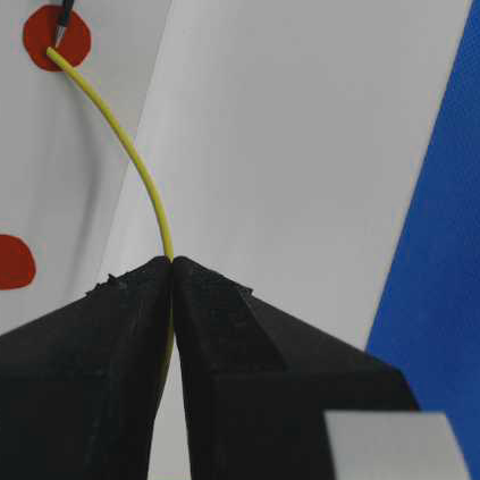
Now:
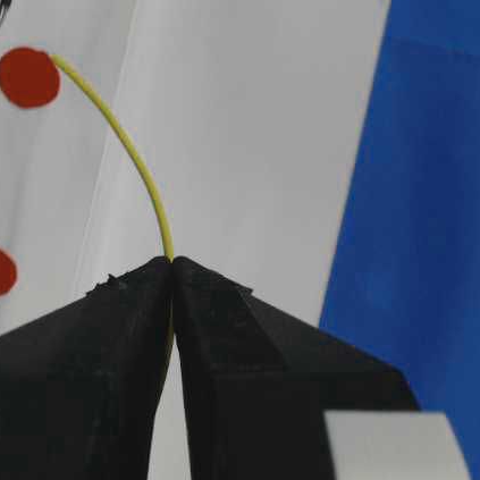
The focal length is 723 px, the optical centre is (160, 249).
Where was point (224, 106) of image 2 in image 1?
out of view
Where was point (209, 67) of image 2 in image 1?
out of view
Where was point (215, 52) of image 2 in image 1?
out of view
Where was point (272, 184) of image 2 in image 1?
out of view
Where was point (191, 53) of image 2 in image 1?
out of view
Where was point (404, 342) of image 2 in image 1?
out of view
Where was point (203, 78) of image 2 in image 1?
out of view
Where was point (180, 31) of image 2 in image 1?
out of view
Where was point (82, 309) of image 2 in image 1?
on the gripper
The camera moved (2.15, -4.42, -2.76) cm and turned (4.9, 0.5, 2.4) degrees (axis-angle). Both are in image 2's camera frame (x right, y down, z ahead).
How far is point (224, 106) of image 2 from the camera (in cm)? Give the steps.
Same point in image 1: out of view, so can't triangulate
Depth ≈ 23.4 cm
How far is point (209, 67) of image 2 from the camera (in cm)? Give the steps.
Same point in image 1: out of view, so can't triangulate
Depth ≈ 23.3 cm
